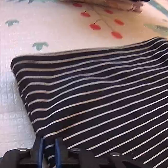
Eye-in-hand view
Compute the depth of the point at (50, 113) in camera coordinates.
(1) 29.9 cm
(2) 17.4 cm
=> (2)
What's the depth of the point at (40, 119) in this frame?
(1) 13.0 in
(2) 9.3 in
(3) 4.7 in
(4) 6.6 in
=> (4)
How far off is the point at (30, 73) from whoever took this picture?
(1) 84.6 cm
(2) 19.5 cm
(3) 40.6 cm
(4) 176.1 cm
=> (2)
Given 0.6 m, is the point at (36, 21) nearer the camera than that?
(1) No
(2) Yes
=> (2)
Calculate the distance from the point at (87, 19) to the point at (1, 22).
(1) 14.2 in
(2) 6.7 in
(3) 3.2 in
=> (2)
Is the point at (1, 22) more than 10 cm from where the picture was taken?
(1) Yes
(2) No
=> (1)
